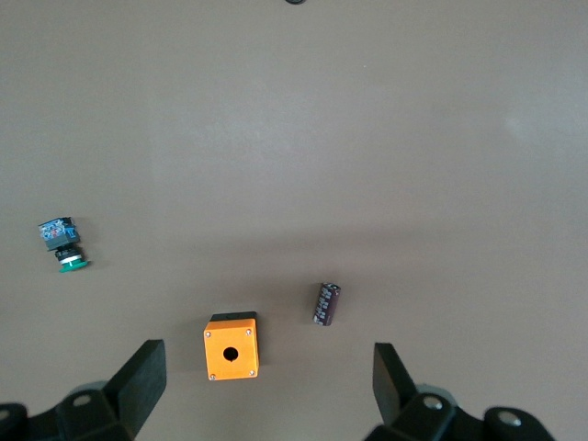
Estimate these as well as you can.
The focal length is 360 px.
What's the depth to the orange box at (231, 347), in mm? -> 524 mm.
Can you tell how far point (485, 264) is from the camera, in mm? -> 577 mm.
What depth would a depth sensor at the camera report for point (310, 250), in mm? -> 563 mm.
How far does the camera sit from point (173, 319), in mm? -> 568 mm.
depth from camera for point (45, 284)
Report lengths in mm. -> 552 mm.
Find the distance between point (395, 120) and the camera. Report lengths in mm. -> 542 mm.
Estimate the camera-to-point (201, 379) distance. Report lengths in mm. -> 584 mm.
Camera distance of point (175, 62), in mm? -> 518 mm.
